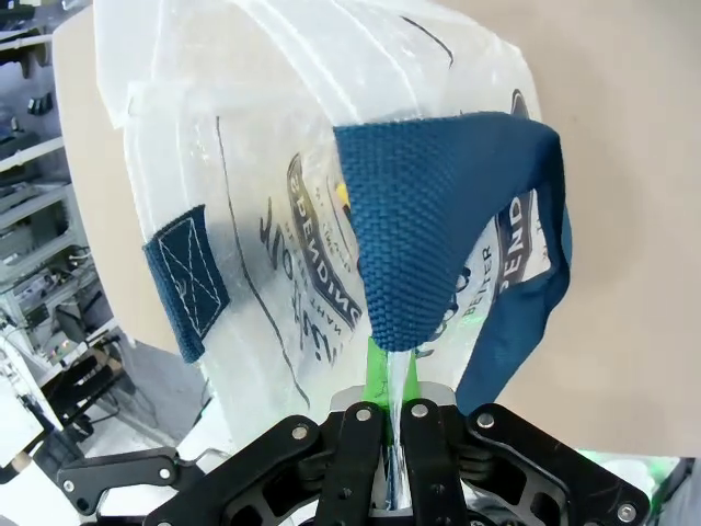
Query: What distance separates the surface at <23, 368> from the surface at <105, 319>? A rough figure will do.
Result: roughly 0.7 metres
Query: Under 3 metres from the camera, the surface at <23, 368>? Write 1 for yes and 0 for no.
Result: 1
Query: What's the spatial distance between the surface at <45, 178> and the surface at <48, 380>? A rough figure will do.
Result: roughly 1.4 metres
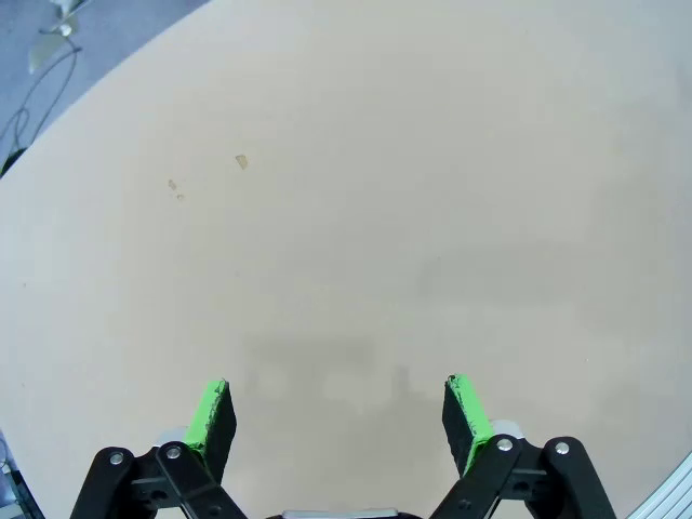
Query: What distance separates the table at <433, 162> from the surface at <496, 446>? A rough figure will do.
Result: roughly 0.2 metres
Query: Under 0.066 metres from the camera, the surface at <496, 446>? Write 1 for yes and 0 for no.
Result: 0
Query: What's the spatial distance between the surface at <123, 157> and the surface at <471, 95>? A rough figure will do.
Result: roughly 0.3 metres
